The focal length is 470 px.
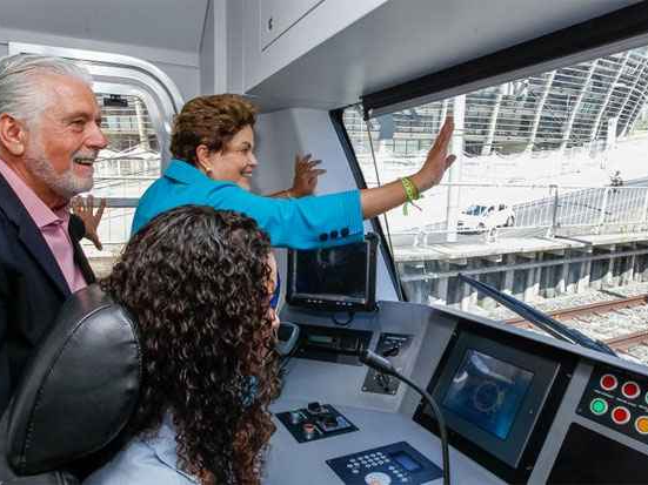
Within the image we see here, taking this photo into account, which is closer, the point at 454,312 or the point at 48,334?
the point at 48,334

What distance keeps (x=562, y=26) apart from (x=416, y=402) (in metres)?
1.14

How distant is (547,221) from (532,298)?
0.87ft

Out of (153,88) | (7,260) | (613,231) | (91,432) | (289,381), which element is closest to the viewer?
(91,432)

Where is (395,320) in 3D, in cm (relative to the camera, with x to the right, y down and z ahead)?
(27, 29, 179)

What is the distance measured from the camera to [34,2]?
1883mm

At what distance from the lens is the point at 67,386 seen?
58cm

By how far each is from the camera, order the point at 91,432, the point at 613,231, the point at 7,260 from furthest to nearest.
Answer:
1. the point at 613,231
2. the point at 7,260
3. the point at 91,432

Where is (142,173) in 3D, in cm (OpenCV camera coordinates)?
(-88, -34, 227)

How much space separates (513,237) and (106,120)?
1.81 metres

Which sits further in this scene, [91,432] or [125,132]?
[125,132]

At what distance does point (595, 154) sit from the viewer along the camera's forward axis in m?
1.37

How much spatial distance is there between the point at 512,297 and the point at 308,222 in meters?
0.64

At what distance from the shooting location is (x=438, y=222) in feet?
6.59

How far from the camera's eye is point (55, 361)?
1.91 ft

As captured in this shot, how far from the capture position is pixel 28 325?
3.19ft

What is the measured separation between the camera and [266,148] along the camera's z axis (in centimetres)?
244

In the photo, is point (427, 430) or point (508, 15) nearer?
point (508, 15)

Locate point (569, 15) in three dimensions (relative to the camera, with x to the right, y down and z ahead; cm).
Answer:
(56, -52, 109)

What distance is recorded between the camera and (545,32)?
1.19 m

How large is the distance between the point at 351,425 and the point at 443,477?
0.40 m

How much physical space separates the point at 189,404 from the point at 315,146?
1.68 meters

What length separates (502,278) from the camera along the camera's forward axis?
1716mm
